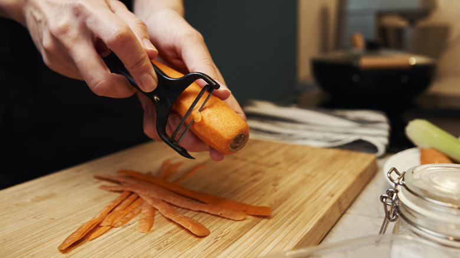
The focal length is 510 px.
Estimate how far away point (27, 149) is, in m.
0.734
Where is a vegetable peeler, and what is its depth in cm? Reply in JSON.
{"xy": [167, 98], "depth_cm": 51.5}
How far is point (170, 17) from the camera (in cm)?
60.5
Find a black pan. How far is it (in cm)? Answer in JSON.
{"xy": [373, 75], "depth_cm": 102.8}
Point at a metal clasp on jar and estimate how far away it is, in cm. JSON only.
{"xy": [391, 198], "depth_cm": 44.6}
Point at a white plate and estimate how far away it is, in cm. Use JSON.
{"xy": [402, 161], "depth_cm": 61.6}
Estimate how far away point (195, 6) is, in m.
0.937
